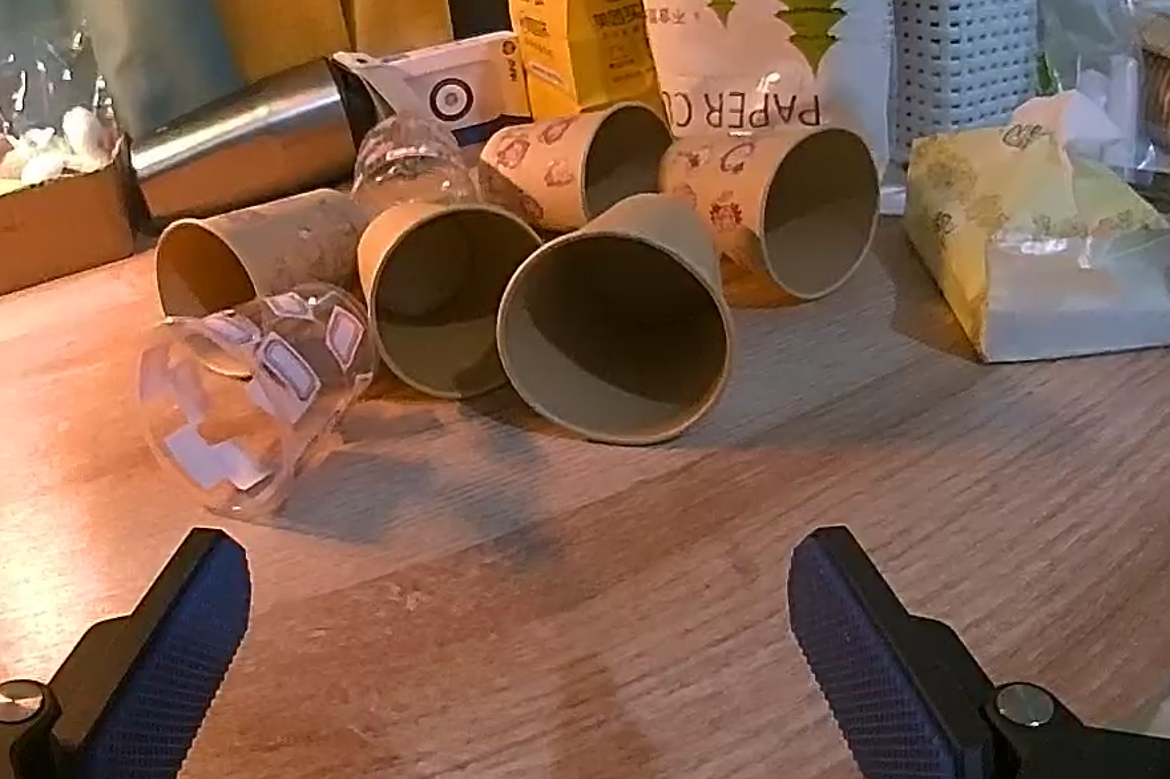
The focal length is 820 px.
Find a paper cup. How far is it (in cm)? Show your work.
Pixel: (438, 266)
Endpoints: (414, 388), (458, 204)
Size in pixels = sqrt((458 - 414)^2 + (388 - 204)^2) = 189 px
Physical size: about 6.9 cm
Distance = focal length * physical size / size in pixels = 820 * 6.9 / 189 = 29.9 cm
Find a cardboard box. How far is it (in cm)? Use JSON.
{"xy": [68, 225], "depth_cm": 47.8}
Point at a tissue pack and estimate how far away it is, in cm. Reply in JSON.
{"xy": [1051, 261], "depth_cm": 24.4}
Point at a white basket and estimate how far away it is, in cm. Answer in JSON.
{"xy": [969, 32], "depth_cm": 37.3}
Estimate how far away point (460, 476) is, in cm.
26.3
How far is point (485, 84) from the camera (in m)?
0.60
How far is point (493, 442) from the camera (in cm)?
27.7
